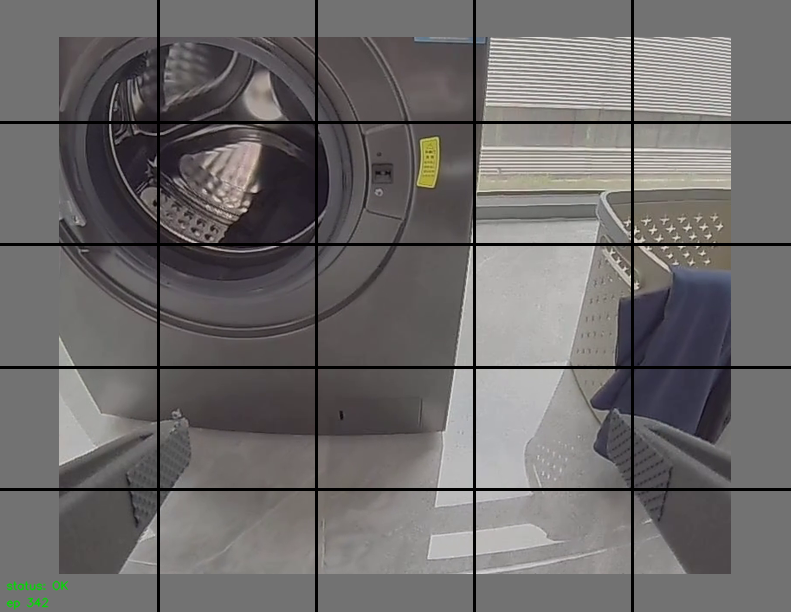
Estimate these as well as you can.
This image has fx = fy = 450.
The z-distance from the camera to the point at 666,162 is 1317 mm.
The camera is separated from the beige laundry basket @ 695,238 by 758 mm.
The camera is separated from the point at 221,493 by 661 mm.
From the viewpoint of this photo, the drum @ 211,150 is 703 mm away.
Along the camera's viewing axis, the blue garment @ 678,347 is 523 mm out.
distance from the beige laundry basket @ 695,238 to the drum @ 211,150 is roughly 905 mm
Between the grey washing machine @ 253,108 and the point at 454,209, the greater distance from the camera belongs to the grey washing machine @ 253,108.
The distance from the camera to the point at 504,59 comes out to 1064 mm.
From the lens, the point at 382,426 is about 721 mm away.
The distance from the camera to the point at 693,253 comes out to 777 mm.
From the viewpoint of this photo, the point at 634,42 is 1042 mm away.
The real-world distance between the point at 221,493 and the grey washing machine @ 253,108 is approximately 602 mm.
